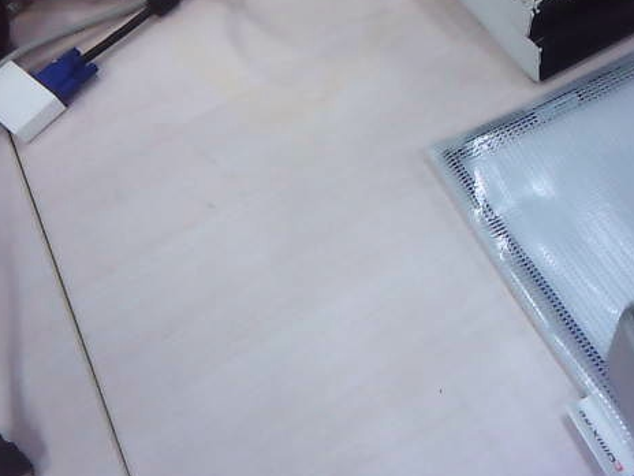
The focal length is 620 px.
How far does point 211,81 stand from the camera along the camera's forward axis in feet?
1.485

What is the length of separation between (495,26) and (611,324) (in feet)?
0.691

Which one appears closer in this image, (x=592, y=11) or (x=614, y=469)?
(x=614, y=469)

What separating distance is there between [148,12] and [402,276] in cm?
29.6

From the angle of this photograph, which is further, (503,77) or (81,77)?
(81,77)

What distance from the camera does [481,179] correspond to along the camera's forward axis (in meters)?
0.367

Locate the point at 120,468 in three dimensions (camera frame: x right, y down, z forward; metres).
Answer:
(-0.102, 0.121, 0.331)

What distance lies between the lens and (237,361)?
1.134ft

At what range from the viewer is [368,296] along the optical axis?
347 millimetres

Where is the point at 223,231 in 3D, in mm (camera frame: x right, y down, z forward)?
(-57, -4, 389)

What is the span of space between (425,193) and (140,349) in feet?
0.621

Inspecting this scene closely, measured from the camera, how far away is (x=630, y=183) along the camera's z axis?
1.131 ft

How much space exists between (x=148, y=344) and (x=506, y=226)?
216 millimetres

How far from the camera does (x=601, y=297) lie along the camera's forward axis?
12.48 inches

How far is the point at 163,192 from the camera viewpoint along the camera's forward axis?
0.413 meters

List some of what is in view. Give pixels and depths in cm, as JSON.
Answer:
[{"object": "white adapter", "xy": [21, 100], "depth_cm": 45.9}, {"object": "blue plug", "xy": [69, 74], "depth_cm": 46.6}]

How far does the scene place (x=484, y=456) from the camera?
0.293m

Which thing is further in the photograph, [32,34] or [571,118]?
[32,34]
